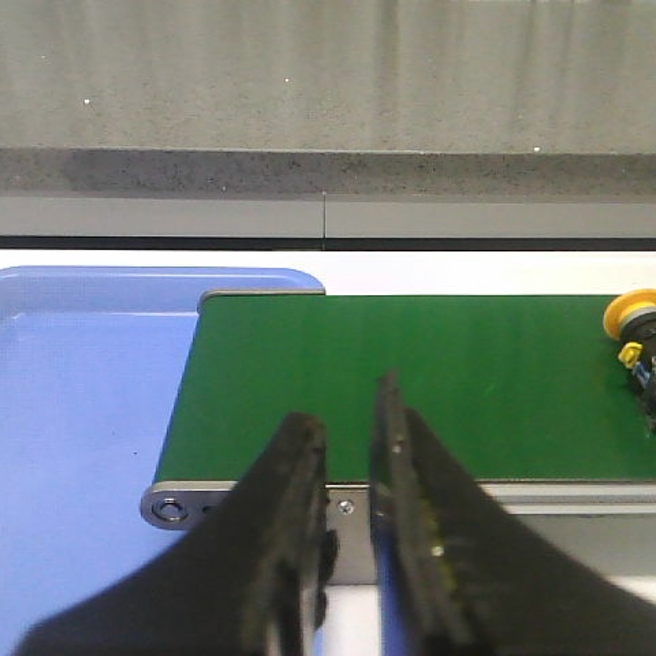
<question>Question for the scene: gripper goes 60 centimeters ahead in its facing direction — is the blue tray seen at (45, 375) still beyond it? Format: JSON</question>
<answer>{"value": false}</answer>
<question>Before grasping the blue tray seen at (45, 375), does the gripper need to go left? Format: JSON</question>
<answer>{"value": true}</answer>
